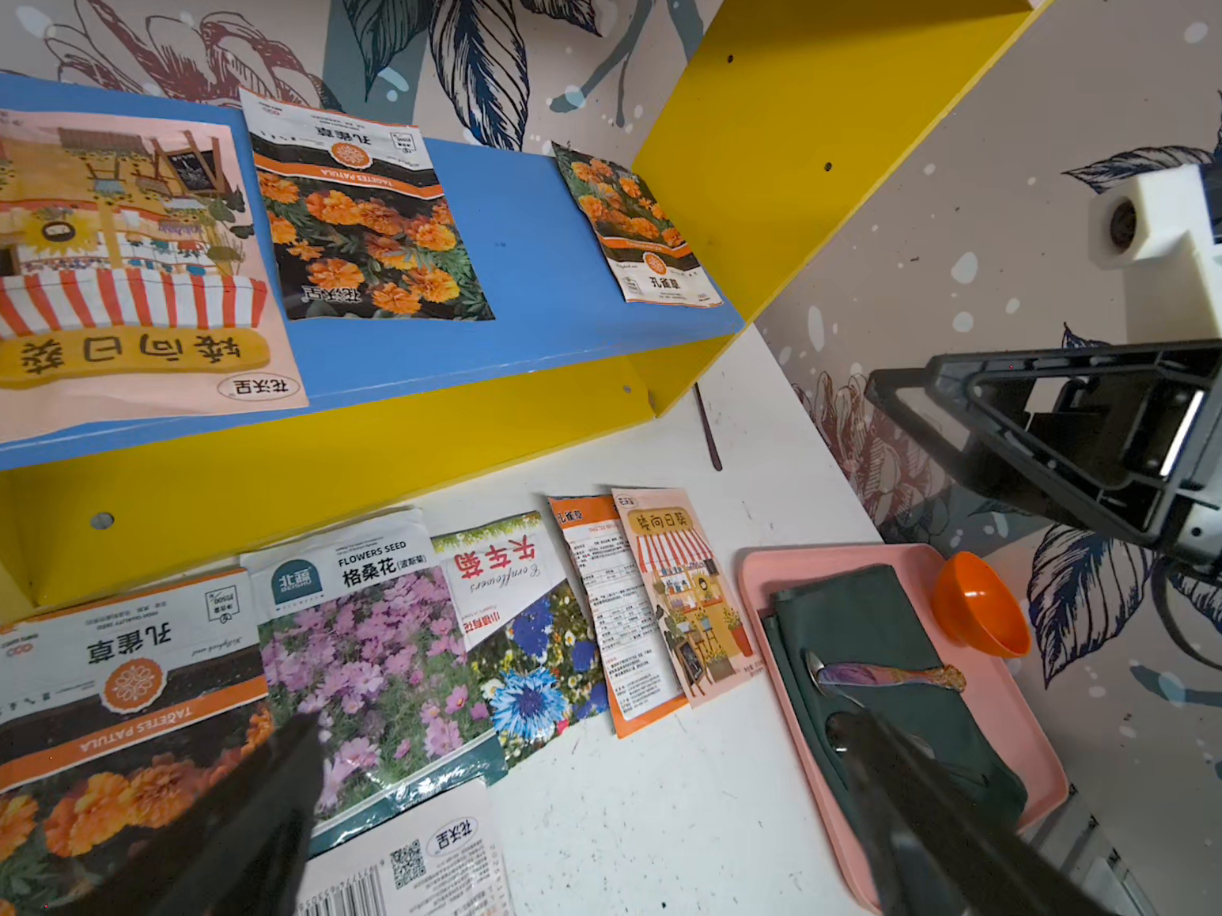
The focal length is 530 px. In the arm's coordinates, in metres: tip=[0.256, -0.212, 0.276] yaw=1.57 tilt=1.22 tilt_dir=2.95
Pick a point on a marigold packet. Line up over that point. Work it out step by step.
Marigold packet: at (118, 690)
Where the gripper would land: (340, 851)
Gap right in the picture: about -0.122 m
Gap up in the picture: about 0.056 m
Picture right, in the arm's axes = (cos(yaw), sin(yaw)) = (cos(1.57), sin(1.57)) = (0.001, 1.000)
Picture up, in the arm's axes = (-sin(yaw), cos(yaw)) = (-1.000, 0.001)
Move = gap right * picture right + gap up * picture up = -0.122 * (0.001, 1.000) + 0.056 * (-1.000, 0.001) = (-0.056, -0.122) m
New position = tip + move = (0.256, -0.212) + (-0.056, -0.122) = (0.200, -0.334) m
Length of the move = sqrt((-0.056)^2 + (-0.122)^2) = 0.134 m
Lined up before moving (within 0.02 m)? 0.134 >= 0.02, so no
